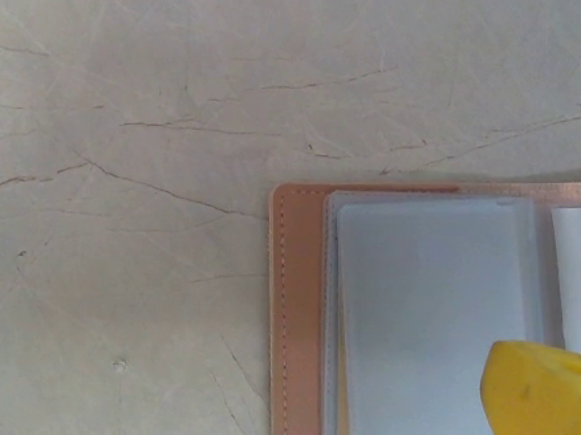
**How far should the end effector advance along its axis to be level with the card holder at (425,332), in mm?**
54 millimetres

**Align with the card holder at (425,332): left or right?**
Right

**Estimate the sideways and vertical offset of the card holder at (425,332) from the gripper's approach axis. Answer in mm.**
Right by 63 millimetres and down by 41 millimetres

